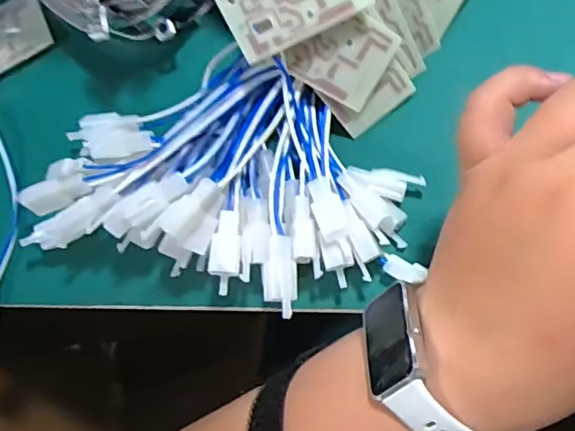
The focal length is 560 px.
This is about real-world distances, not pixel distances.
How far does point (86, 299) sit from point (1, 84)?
0.126m

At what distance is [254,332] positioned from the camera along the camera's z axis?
757 millimetres

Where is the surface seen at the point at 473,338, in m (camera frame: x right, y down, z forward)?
(0.062, 0.041, 0.178)

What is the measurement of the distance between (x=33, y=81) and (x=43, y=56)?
0.050 ft

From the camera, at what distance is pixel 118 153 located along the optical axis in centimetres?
29.2

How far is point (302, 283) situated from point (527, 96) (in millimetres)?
140

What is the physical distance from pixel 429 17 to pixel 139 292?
20.1 centimetres

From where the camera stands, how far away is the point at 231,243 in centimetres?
26.4

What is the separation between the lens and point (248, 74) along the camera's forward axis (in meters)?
0.264

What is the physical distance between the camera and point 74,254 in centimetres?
30.5

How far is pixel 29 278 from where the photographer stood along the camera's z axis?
32.1 centimetres

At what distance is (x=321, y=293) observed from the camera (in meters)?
0.276

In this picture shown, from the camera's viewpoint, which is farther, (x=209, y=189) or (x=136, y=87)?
(x=136, y=87)

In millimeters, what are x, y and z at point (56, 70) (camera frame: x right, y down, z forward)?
(-121, -77, 334)

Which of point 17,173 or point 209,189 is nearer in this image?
point 209,189

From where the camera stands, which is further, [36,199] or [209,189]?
[36,199]

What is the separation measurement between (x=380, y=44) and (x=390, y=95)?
0.085 ft

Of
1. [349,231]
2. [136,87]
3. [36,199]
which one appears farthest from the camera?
[136,87]

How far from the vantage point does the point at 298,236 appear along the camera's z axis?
25.7 cm

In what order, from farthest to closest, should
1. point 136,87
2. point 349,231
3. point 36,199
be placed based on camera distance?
point 136,87, point 36,199, point 349,231

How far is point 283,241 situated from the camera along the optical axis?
260 mm

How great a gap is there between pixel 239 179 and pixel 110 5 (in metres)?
0.100

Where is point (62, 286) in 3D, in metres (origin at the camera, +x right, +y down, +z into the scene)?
(-0.113, 0.037, 0.312)
